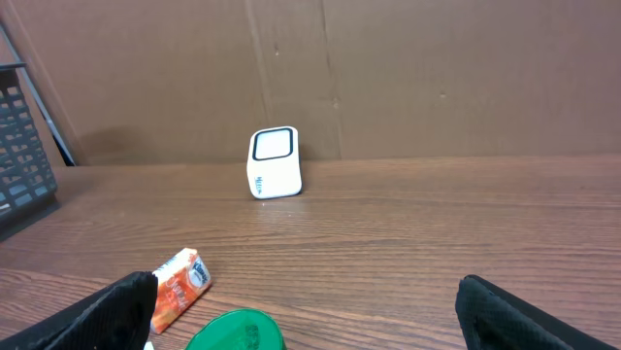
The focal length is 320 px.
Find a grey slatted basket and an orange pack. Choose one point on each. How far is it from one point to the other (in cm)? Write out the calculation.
Grey slatted basket: pixel (26, 178), depth ≈ 57.6 cm
Orange pack: pixel (184, 278), depth ≈ 33.6 cm
Offset across the image ≈ 40.1 cm
Depth offset = 57.6 - 33.6 = 24.0 cm
Distance = sqrt(offset across the image^2 + depth offset^2) = sqrt(40.1^2 + 24.0^2) = 46.7 cm
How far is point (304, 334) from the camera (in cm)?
29.4
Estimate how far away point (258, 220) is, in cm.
48.8
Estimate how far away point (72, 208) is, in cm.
63.8
